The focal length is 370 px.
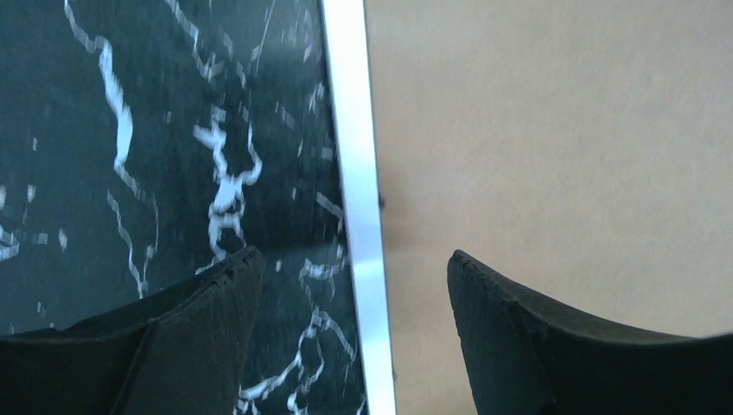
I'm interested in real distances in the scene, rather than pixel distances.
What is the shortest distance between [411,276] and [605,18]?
0.494 feet

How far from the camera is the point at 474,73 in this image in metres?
0.17

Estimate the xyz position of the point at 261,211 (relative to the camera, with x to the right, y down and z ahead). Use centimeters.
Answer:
(-4.7, 0.0, 18.0)

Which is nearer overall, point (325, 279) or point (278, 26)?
point (278, 26)

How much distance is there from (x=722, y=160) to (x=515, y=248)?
124 mm

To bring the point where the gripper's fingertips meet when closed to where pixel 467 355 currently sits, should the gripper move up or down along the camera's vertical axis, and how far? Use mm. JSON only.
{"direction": "down", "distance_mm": 30}

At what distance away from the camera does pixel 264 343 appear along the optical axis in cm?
20.6

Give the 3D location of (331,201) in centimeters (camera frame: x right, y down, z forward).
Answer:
(-1.4, -0.5, 18.3)

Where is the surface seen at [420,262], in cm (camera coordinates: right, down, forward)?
(3.2, 2.7, 19.6)

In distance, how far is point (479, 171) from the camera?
18.2cm

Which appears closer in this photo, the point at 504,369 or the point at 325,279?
the point at 504,369

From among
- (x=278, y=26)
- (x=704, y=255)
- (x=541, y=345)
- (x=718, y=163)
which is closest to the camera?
(x=541, y=345)

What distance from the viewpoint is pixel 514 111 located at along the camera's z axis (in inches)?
6.83

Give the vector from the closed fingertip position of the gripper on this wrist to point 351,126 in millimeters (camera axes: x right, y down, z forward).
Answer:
(-1, -56, 18)

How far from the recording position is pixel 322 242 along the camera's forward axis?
190 millimetres

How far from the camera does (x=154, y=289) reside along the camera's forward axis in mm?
185

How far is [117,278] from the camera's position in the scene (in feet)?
0.59

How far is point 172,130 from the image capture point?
0.16 m

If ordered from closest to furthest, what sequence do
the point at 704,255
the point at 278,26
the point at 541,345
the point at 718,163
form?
1. the point at 541,345
2. the point at 278,26
3. the point at 718,163
4. the point at 704,255

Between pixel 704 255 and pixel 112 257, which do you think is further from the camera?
pixel 704 255

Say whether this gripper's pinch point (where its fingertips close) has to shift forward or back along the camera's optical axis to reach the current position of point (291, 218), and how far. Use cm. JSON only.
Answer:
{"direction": "forward", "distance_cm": 3.4}

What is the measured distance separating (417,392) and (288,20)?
213 millimetres

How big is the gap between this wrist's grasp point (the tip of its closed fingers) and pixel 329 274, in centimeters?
5.2

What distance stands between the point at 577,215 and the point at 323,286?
140 millimetres

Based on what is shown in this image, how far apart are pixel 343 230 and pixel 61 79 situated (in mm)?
135

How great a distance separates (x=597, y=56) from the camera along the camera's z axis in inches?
6.74
